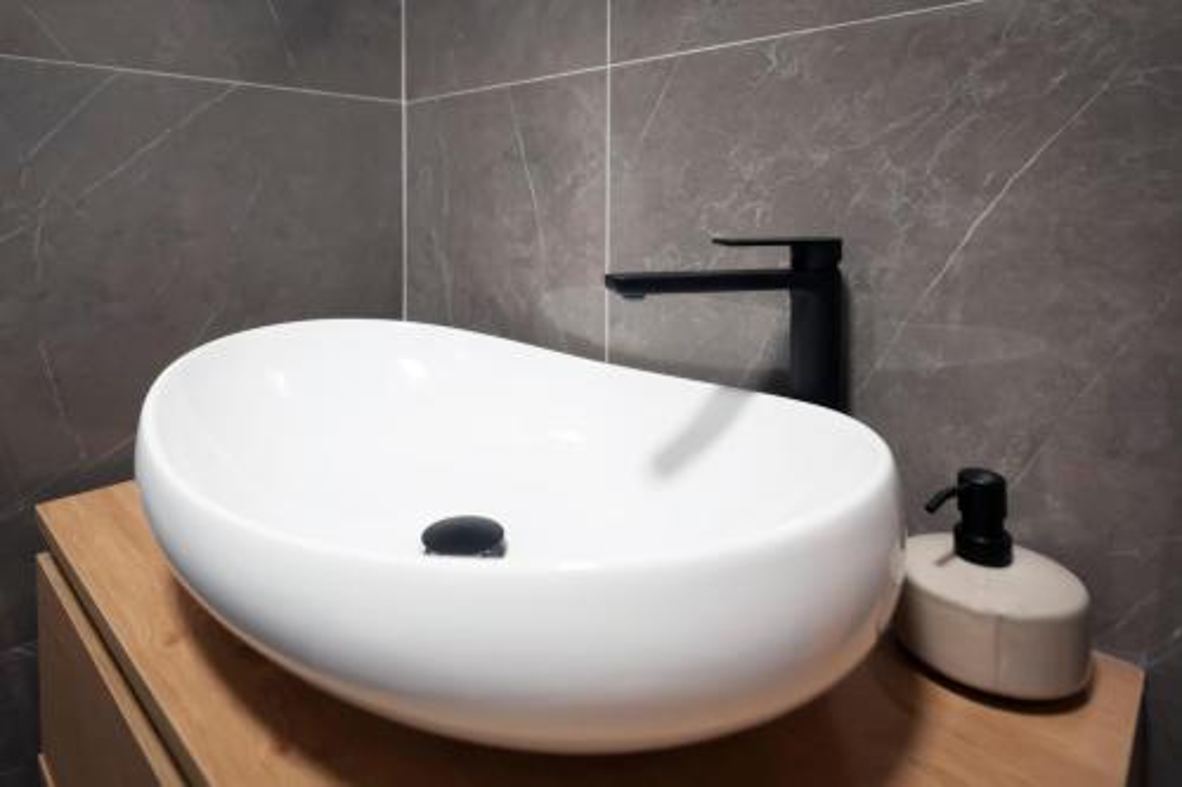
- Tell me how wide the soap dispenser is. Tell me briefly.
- roughly 11.3 cm
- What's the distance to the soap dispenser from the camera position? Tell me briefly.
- 58.9 cm.
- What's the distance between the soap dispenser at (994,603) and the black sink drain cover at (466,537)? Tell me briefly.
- I get 38.4 cm.
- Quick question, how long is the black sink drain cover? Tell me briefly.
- Probably 6.4 cm.
